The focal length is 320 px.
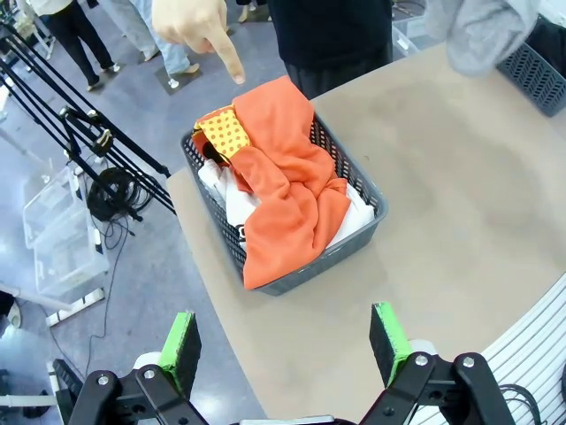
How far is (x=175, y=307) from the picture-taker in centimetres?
144.5

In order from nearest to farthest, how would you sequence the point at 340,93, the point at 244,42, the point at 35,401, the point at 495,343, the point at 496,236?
1. the point at 495,343
2. the point at 496,236
3. the point at 340,93
4. the point at 35,401
5. the point at 244,42

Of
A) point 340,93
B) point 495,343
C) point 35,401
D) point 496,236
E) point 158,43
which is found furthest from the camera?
point 158,43

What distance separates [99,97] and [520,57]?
2.794m

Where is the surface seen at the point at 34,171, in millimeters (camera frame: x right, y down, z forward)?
(-2114, -360, 2130)

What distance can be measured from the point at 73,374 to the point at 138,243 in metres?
0.875

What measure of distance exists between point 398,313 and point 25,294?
1653 mm

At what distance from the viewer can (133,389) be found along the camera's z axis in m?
0.087

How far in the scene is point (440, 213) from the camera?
20.38 inches

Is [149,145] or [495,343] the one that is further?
[149,145]

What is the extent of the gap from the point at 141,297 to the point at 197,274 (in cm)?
34.2

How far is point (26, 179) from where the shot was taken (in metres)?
2.130

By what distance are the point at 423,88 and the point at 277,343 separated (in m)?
0.604

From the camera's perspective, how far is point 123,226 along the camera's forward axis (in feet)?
5.552

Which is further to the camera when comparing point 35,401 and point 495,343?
point 35,401

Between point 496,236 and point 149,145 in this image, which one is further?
point 149,145

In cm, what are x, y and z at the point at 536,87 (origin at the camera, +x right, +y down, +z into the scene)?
(59.3, -29.5, 53.2)

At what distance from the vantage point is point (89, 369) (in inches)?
54.32

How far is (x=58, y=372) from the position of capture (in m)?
1.327

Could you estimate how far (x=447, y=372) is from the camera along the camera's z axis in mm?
88

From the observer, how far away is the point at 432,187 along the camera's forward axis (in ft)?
1.769

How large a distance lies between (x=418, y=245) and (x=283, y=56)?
64.6 centimetres

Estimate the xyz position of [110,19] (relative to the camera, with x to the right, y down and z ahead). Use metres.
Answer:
(-2.002, -2.246, 2.839)
